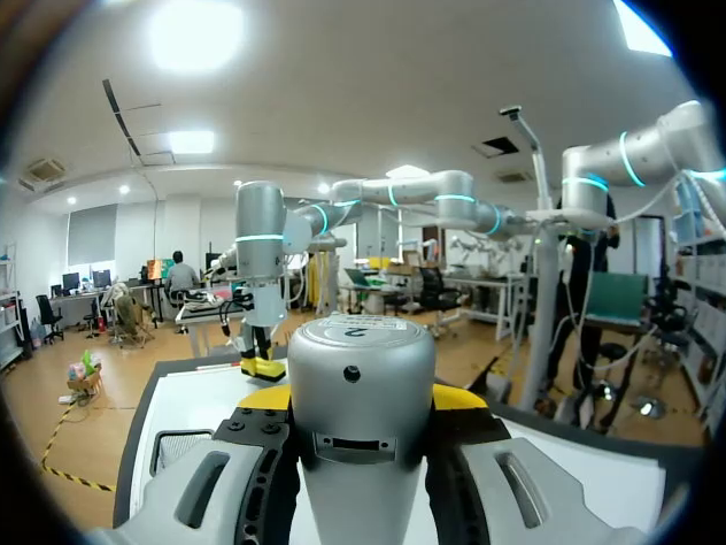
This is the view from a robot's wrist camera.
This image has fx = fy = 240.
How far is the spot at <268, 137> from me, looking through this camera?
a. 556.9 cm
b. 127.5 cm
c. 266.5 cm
c.
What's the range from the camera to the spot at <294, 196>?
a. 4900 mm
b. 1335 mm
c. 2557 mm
a.
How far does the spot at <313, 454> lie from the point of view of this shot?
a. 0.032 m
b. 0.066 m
b.
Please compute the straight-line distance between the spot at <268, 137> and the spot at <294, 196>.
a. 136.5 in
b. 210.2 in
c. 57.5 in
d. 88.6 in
d.
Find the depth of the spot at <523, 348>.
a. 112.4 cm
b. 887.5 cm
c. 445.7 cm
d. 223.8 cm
d.
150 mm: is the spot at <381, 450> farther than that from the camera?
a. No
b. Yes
a.
